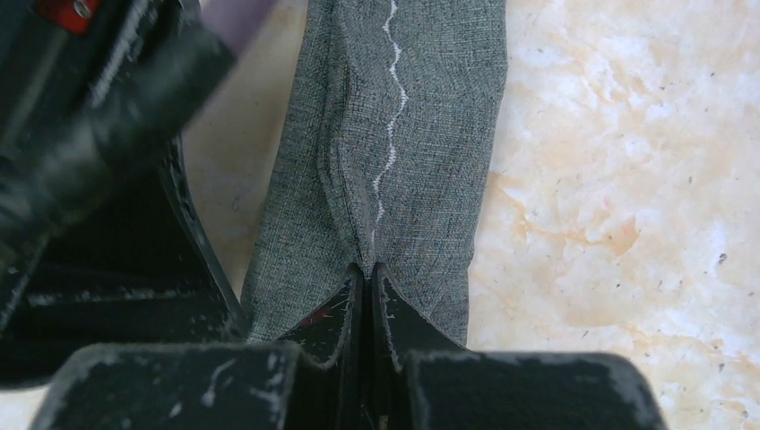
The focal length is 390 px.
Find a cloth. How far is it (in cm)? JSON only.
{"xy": [378, 183], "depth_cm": 15.6}
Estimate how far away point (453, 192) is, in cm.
16.5
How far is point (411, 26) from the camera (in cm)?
16.6
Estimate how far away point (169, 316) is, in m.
0.122
